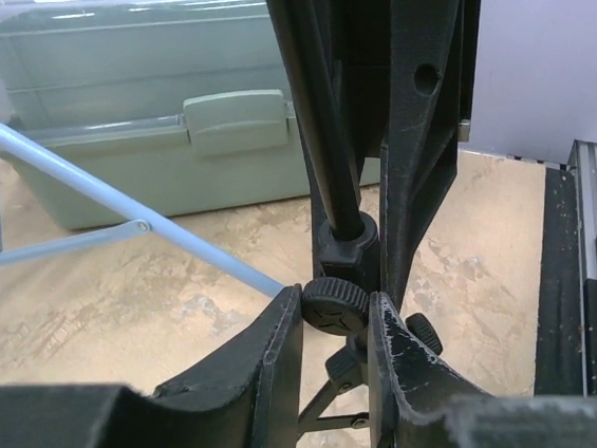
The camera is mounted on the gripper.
From the camera, the point at (522,162) is more distant than the point at (433,358) by 46.0 cm.
The distance from the camera to the point at (250,355) is 9.1 cm.
Measured point to point, the point at (250,355) and the point at (472,35) are 14.2 cm apart.
In the comparison between the point at (561,43) and the point at (472,35), the closer to the camera is the point at (472,35).
Of the point at (153,23) and the point at (255,389), the one sitting further away is the point at (153,23).
